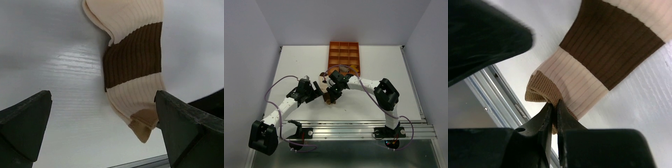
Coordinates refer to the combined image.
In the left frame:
the cream sock seen at x=131, y=11 distance to camera:
198 mm
left/right shift for the cream sock seen at x=131, y=11:
28 mm to the right
